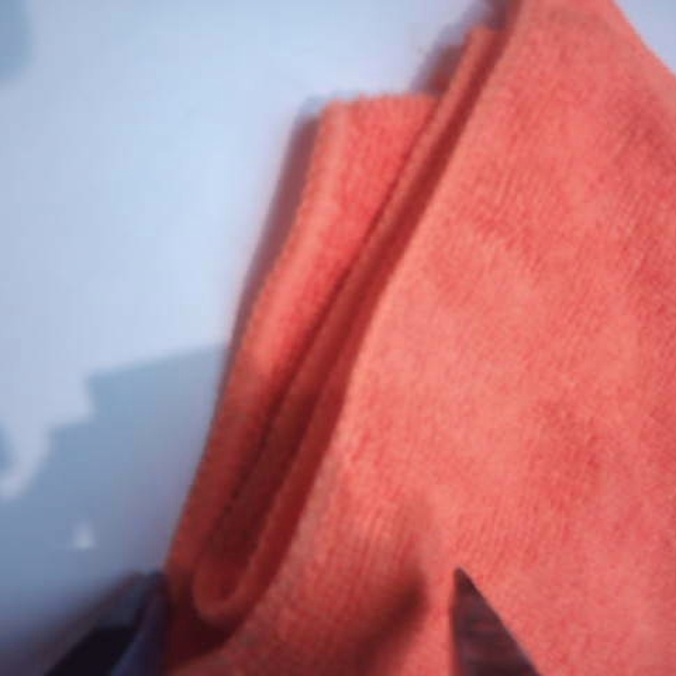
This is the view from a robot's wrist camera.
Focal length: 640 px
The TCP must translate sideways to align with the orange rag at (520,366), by 4 centimeters to the right.
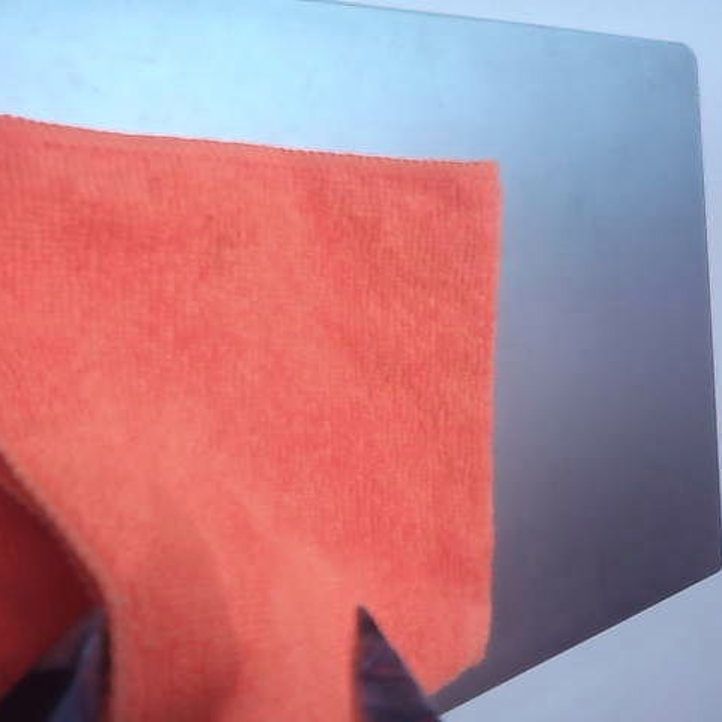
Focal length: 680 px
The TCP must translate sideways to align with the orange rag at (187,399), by 2 centimeters to the left.
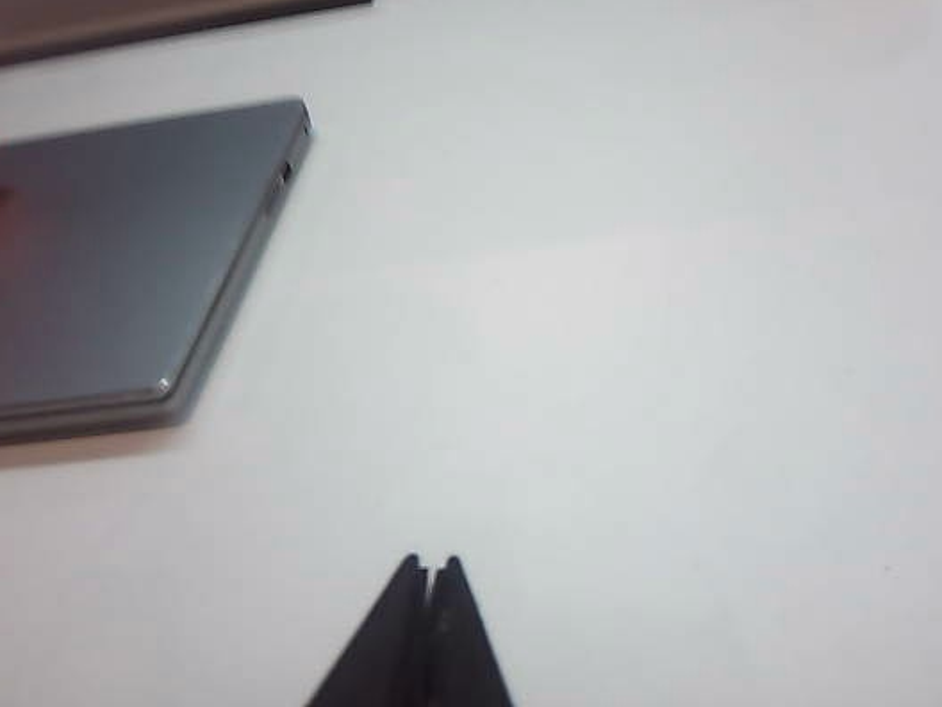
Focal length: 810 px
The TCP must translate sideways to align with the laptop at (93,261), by 18 centimeters to the left.
